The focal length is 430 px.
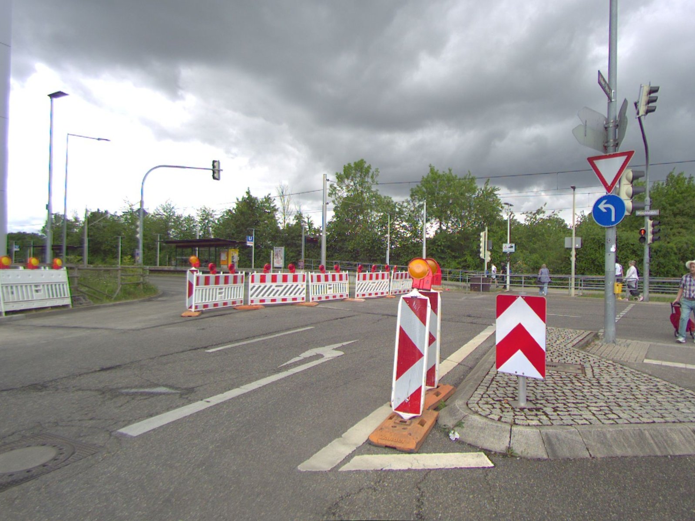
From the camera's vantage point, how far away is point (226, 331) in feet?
28.3

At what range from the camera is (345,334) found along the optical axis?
28.1 ft

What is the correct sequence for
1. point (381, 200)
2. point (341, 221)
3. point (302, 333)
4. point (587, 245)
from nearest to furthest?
point (302, 333) → point (587, 245) → point (381, 200) → point (341, 221)

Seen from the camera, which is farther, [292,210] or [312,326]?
[292,210]

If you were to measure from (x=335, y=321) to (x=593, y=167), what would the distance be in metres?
6.26

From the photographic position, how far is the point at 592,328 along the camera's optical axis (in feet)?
30.5

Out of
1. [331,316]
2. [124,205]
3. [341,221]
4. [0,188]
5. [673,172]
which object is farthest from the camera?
[124,205]

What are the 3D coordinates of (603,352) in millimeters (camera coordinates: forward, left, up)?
(6932, -4298, -1478)

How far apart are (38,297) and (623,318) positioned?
14.9 m

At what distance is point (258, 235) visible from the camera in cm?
5631

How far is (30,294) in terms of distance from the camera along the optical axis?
10.8 metres

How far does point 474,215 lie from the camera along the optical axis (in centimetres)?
3892

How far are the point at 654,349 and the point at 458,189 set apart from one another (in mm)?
36628

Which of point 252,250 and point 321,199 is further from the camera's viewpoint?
point 252,250

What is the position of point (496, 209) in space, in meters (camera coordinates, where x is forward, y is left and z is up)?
(42.87, -15.22, 4.99)

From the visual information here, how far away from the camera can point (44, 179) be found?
43.5 ft

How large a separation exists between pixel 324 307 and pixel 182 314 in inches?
157

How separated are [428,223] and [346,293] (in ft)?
88.8

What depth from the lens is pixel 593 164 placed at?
26.3ft

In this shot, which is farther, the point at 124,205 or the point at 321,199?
the point at 124,205

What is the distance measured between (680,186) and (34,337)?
61247mm

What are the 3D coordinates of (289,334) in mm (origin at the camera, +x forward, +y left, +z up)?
(8357, 1116, -1389)

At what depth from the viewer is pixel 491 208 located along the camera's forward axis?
4186 centimetres
